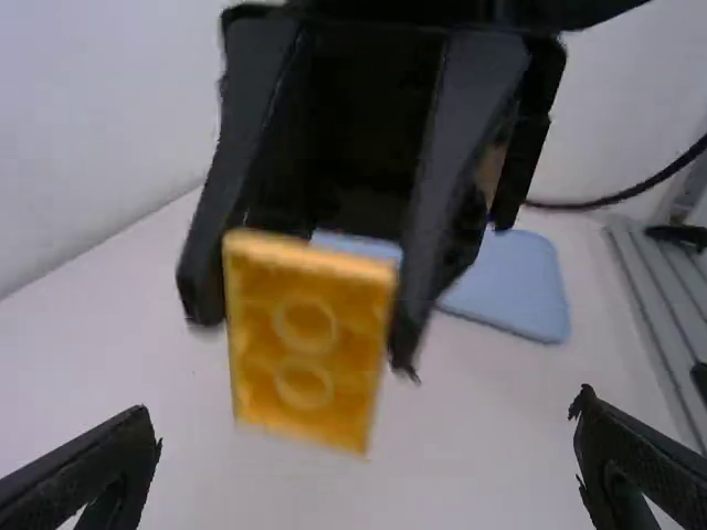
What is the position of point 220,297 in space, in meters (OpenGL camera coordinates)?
(-0.026, -0.005, -0.078)

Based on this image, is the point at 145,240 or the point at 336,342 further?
the point at 145,240

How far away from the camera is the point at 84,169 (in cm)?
50.2

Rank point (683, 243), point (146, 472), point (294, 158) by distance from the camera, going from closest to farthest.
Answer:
point (146, 472)
point (294, 158)
point (683, 243)

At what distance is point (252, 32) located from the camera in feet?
0.35

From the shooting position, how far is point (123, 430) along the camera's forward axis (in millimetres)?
82

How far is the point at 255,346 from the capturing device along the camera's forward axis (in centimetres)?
7.8

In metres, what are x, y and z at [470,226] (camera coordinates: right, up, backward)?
(0.030, 0.012, -0.123)

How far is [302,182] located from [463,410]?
13.14 inches

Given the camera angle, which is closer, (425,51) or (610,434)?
(610,434)

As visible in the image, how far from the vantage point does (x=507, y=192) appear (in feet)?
0.47

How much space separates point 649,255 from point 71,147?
0.82 meters

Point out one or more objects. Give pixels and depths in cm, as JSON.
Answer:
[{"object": "yellow block", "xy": [307, 348], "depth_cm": 7.6}]

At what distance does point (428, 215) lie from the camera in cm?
7.5

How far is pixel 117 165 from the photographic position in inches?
21.59

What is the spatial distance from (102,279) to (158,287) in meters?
0.06

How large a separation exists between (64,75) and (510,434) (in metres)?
0.57

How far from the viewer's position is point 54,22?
0.42m
